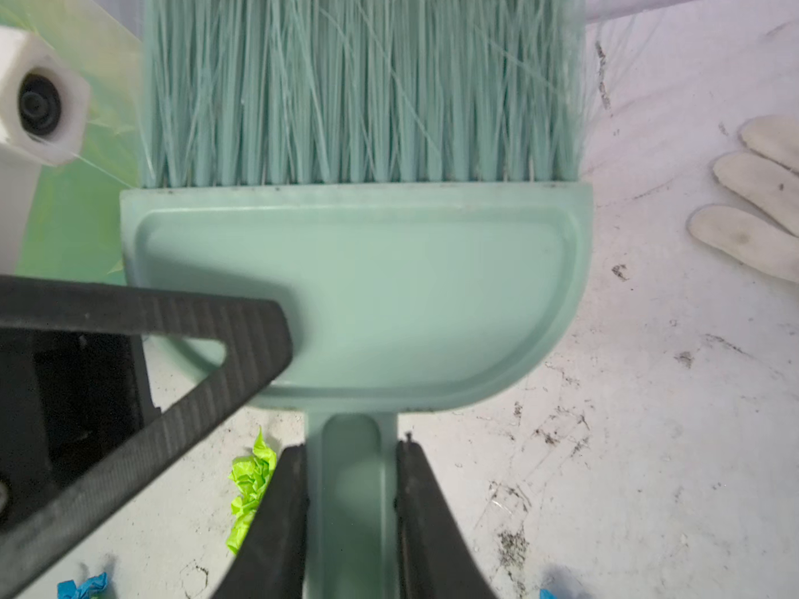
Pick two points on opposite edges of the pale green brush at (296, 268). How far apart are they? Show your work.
Real size ≈ 11.7 cm
Edge pixels: (127, 272), (588, 262)
Apparent size = sqrt((588 - 127)^2 + (272 - 262)^2) = 461 px
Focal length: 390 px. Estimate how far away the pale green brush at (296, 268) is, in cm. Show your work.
Distance from the camera = focal length * real size / apparent size = 390 * 11.7 / 461 = 9.9 cm
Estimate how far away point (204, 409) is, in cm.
9.6
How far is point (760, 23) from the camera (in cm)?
28.3
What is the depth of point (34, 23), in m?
0.21
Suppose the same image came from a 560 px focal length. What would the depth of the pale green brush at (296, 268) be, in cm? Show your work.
Distance from the camera = focal length * real size / apparent size = 560 * 11.7 / 461 = 14.2 cm
